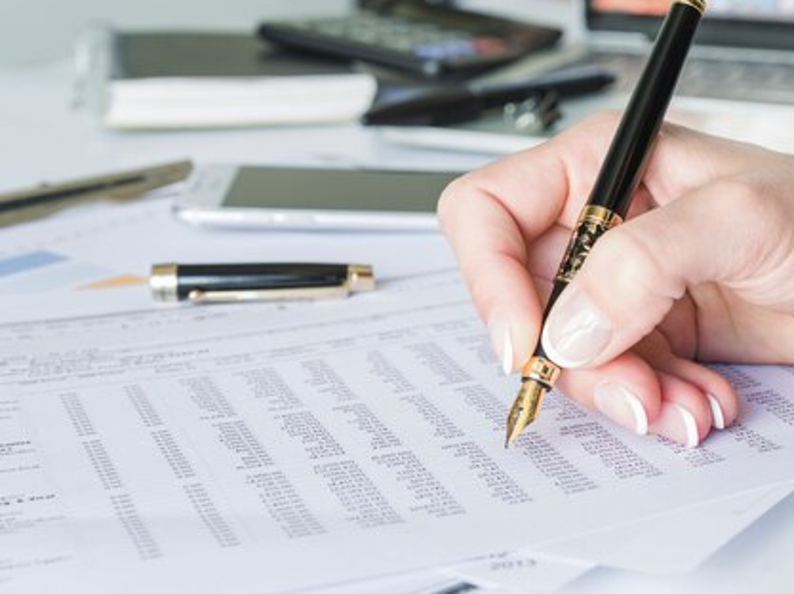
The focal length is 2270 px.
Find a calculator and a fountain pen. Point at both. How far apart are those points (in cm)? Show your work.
Calculator: at (414, 37), depth ≈ 98.5 cm
Fountain pen: at (612, 185), depth ≈ 65.4 cm
Offset across the image ≈ 12.2 cm
Depth offset = 98.5 - 65.4 = 33.1 cm
Distance = √(offset across the image² + depth offset²) = √(12.2² + 33.1²) = 35.3 cm
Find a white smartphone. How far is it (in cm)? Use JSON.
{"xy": [313, 198], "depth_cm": 78.6}
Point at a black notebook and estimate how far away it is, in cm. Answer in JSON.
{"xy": [223, 82], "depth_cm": 92.0}
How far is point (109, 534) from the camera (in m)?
0.573
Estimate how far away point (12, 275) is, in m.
0.742
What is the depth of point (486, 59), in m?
0.958
